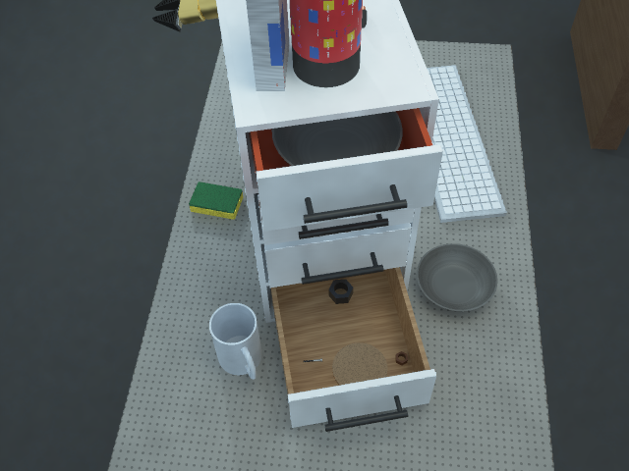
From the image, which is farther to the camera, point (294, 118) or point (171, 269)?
point (171, 269)

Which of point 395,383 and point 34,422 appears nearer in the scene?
point 395,383

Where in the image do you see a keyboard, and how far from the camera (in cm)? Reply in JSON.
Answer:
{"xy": [461, 155], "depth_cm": 146.8}

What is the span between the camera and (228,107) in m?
1.589

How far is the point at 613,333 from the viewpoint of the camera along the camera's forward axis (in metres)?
2.134

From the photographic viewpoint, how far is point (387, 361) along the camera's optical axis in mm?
1203

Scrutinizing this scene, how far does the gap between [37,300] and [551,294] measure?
5.279ft

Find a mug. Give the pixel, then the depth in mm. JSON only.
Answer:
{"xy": [235, 330], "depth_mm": 1229}

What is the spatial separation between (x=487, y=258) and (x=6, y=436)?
145.3cm

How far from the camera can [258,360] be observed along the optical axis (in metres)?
1.211

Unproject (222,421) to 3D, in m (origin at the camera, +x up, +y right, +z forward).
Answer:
(-0.303, -0.150, 1.160)

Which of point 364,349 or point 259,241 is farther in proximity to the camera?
point 364,349

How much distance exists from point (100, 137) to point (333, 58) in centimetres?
196.3

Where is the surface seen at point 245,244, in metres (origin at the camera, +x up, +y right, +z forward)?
(-0.018, -0.133, 1.367)

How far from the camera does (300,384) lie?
118.2 cm

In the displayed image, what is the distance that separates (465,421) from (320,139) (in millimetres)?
516

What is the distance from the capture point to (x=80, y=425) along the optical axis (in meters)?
1.996

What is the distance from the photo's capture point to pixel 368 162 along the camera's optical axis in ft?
2.789

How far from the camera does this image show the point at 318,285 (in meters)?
1.295
